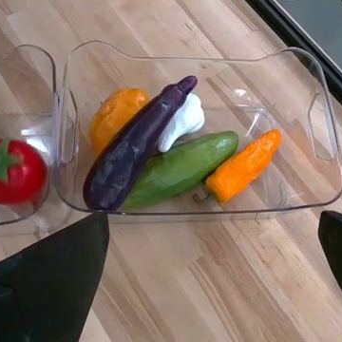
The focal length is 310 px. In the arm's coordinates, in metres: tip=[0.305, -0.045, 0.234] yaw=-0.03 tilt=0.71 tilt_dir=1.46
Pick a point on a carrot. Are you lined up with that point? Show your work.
Carrot: pixel (247, 166)
Where the gripper would land if it went straight down: (184, 266)
Error right in the picture ≈ 0.068 m
Error up in the picture ≈ 0.107 m
Picture right, in the arm's axes = (cos(yaw), sin(yaw)) = (cos(-0.03), sin(-0.03)) = (1.000, -0.030)
Picture up, in the arm's axes = (-sin(yaw), cos(yaw)) = (0.030, 1.000)
Move = error right × picture right + error up × picture up = 0.068 × (1.000, -0.030) + 0.107 × (0.030, 1.000) = (0.071, 0.105) m
Goal = tip + move = (0.305, -0.045) + (0.071, 0.105) = (0.376, 0.060) m
Distance to move = √(0.071² + 0.105²) = 0.127 m
Lined up (within 0.02 m)? 0.127 ≥ 0.02, so no
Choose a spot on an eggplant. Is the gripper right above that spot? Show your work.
Eggplant: pixel (133, 147)
Where the gripper would land if it went straight down: (184, 266)
Error right in the picture ≈ -0.054 m
Error up in the picture ≈ 0.102 m
Picture right, in the arm's axes = (cos(yaw), sin(yaw)) = (cos(-0.03), sin(-0.03)) = (1.000, -0.030)
Picture up, in the arm's axes = (-sin(yaw), cos(yaw)) = (0.030, 1.000)
Move = error right × picture right + error up × picture up = -0.054 × (1.000, -0.030) + 0.102 × (0.030, 1.000) = (-0.051, 0.104) m
Goal = tip + move = (0.305, -0.045) + (-0.051, 0.104) = (0.254, 0.059) m
Distance to move = √((-0.051)² + 0.104²) = 0.116 m
Lined up (within 0.02 m)? 0.116 ≥ 0.02, so no
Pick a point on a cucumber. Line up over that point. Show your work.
Cucumber: pixel (185, 166)
Where the gripper would land if it went straight down: (184, 266)
Error right in the picture ≈ -0.002 m
Error up in the picture ≈ 0.101 m
Picture right, in the arm's axes = (cos(yaw), sin(yaw)) = (cos(-0.03), sin(-0.03)) = (1.000, -0.030)
Picture up, in the arm's axes = (-sin(yaw), cos(yaw)) = (0.030, 1.000)
Move = error right × picture right + error up × picture up = -0.002 × (1.000, -0.030) + 0.101 × (0.030, 1.000) = (0.001, 0.101) m
Goal = tip + move = (0.305, -0.045) + (0.001, 0.101) = (0.306, 0.056) m
Distance to move = √(0.001² + 0.101²) = 0.101 m
Lined up before moving (within 0.02 m)? 0.101 ≥ 0.02, so no
